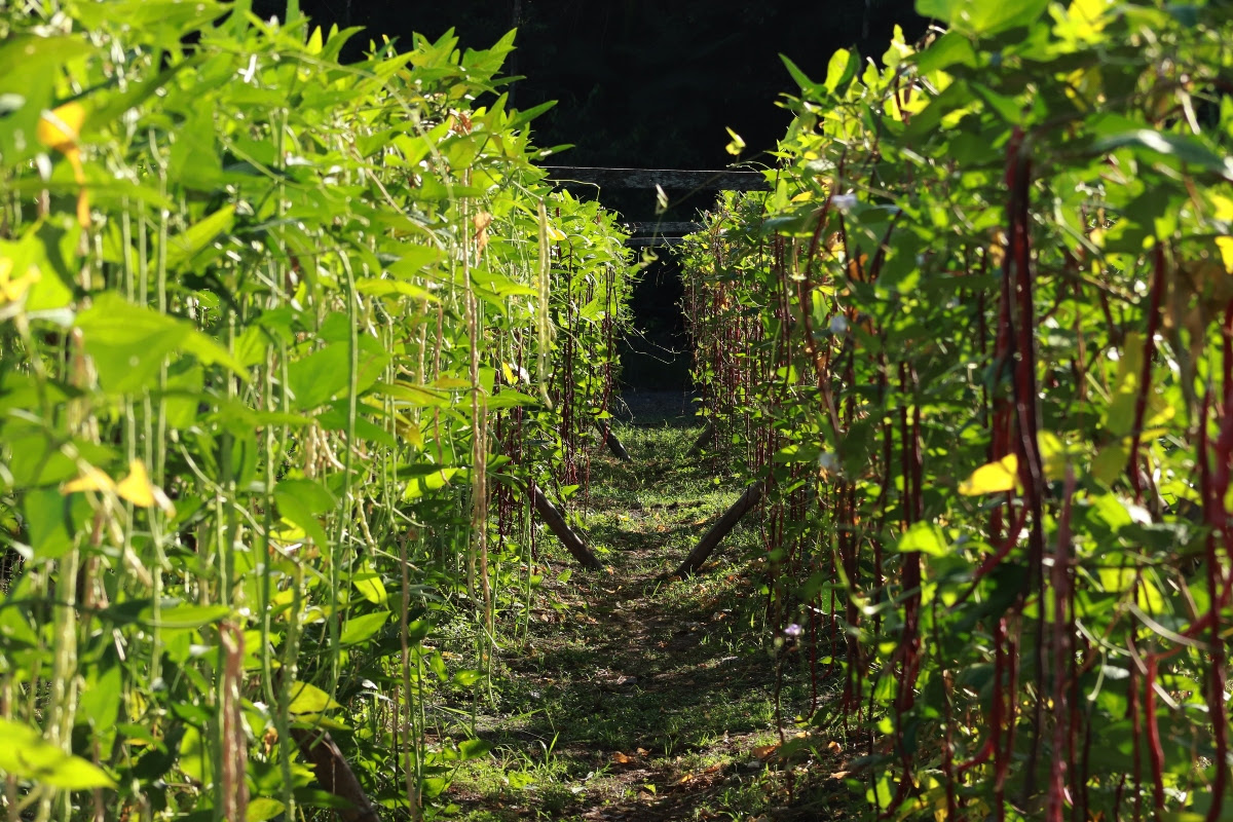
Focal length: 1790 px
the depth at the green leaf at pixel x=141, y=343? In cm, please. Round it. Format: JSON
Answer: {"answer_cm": 124}
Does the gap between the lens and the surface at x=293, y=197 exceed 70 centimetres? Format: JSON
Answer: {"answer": true}
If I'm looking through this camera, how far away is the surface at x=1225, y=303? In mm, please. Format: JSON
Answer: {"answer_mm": 1349}
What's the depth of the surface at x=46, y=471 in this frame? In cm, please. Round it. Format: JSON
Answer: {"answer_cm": 127}
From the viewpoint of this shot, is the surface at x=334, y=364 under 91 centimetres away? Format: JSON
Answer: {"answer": false}
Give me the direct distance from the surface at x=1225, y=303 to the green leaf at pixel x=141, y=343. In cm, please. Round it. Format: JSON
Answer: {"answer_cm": 79}
